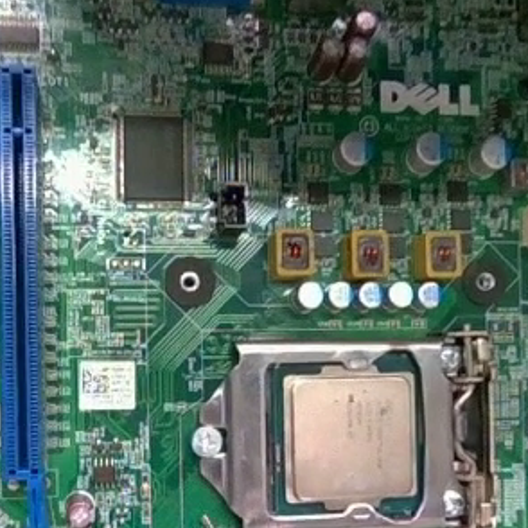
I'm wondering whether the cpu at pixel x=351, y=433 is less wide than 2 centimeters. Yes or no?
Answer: no
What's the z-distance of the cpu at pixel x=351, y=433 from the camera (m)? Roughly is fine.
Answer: approximately 0.17 meters
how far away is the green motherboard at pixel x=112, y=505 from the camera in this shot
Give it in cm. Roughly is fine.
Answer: approximately 17 centimeters
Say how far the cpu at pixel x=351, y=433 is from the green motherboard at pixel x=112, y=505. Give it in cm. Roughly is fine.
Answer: approximately 6 centimeters
